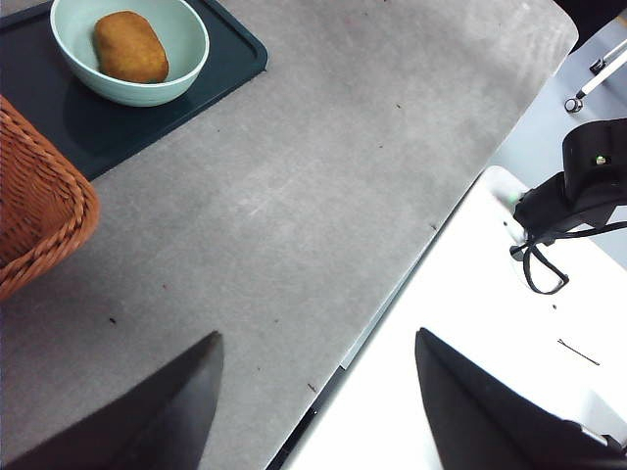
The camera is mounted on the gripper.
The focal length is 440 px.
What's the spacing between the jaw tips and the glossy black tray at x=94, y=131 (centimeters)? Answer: 33.9
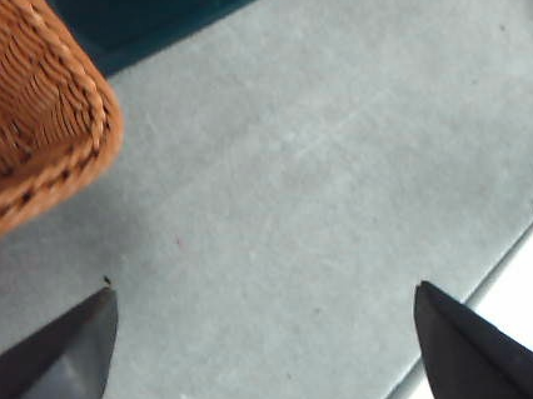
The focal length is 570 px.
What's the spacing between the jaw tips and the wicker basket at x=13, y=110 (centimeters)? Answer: 22.5
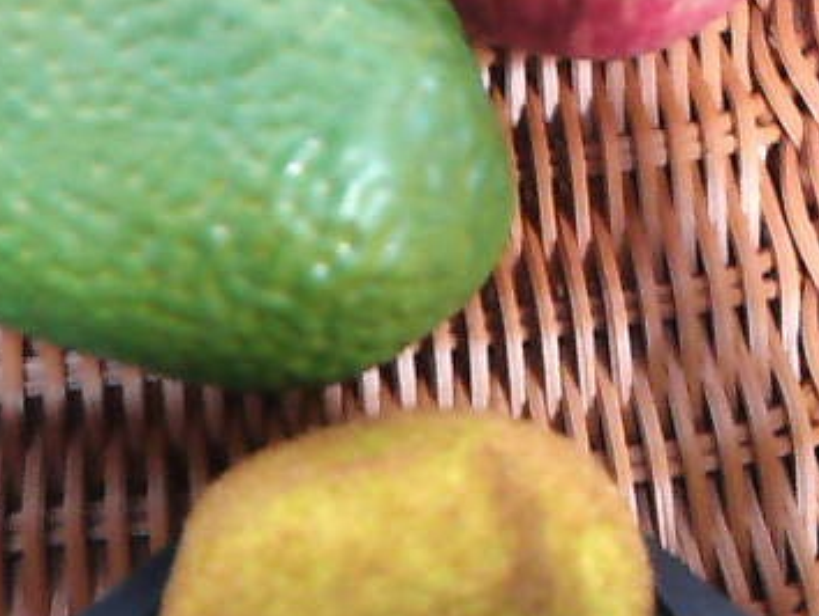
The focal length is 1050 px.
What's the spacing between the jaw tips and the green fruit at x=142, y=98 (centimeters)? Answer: 6.1
